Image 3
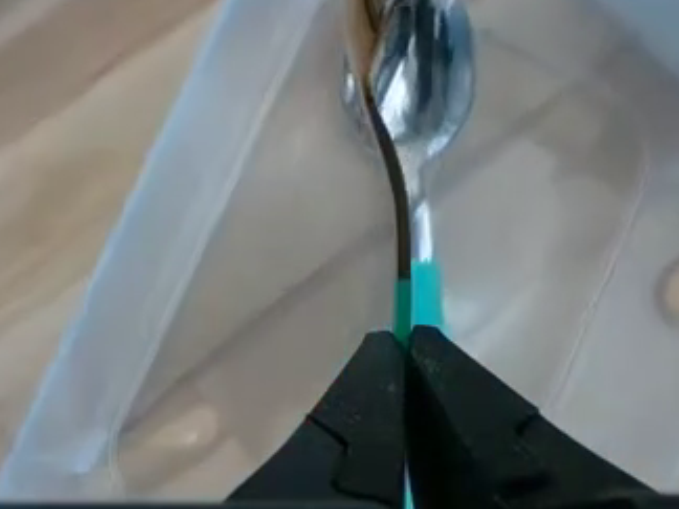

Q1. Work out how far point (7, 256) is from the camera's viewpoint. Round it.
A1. Roughly 19cm.

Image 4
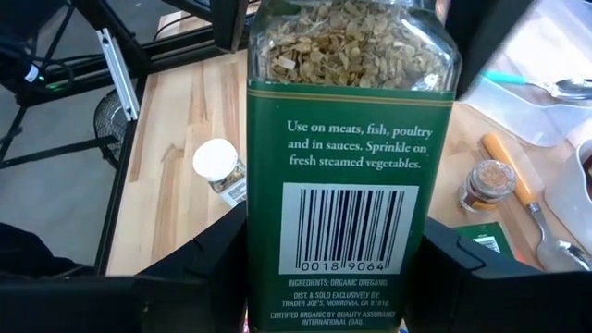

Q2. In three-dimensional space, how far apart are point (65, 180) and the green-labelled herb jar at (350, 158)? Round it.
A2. Roughly 205cm.

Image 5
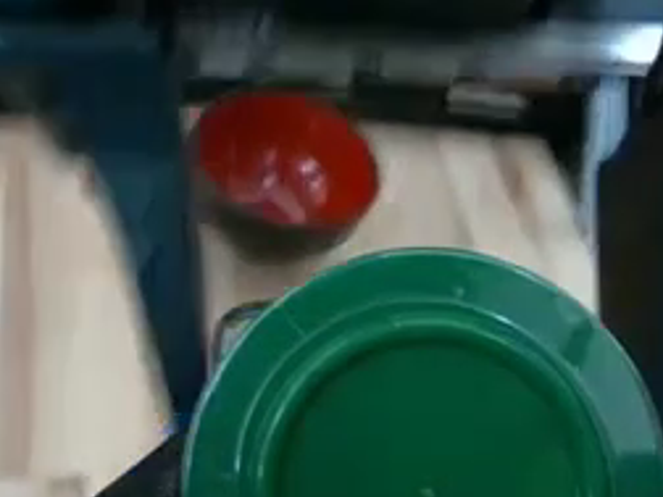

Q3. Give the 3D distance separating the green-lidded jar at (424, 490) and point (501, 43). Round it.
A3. Roughly 11cm.

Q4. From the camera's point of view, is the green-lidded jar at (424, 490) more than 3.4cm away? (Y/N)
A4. Y.

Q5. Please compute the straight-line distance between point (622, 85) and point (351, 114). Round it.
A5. Roughly 49cm.

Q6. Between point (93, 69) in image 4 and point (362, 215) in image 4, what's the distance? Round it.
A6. Roughly 72cm.

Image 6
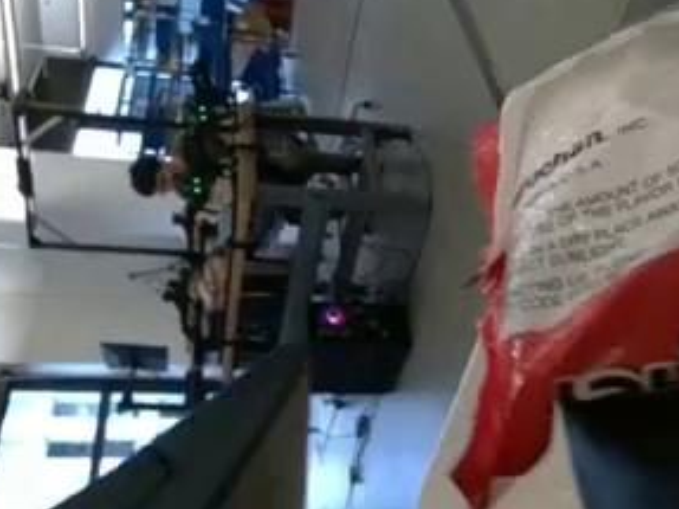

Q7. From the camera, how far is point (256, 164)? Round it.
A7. Roughly 315cm.

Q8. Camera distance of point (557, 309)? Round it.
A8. Roughly 9cm.

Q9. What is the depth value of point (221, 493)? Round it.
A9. Roughly 7cm.

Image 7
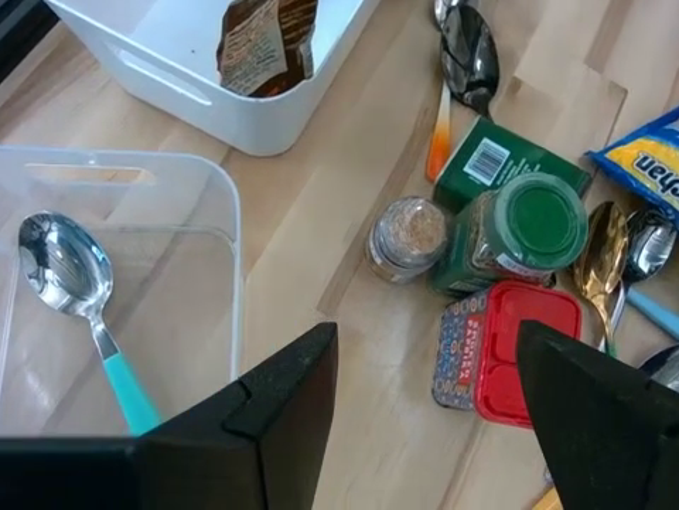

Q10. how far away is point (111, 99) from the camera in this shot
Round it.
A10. Roughly 30cm.

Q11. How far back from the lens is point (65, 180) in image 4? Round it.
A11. Roughly 166cm.

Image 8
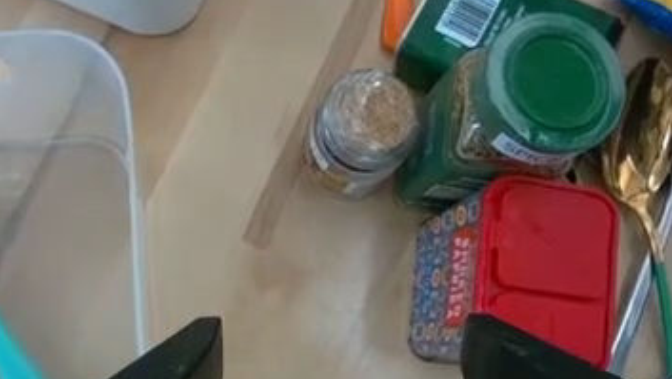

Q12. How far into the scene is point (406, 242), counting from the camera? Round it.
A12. Roughly 28cm.

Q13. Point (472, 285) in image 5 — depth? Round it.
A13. Roughly 8cm.

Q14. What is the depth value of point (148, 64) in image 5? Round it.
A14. Roughly 14cm.

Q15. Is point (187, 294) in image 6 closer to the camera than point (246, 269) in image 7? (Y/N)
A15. N.

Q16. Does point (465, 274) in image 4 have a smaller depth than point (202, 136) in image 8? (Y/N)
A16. Y.

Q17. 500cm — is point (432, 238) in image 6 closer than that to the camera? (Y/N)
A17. Y.

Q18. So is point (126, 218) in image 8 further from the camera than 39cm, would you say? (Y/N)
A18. N.

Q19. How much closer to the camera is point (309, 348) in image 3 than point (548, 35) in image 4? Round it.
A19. 22cm.

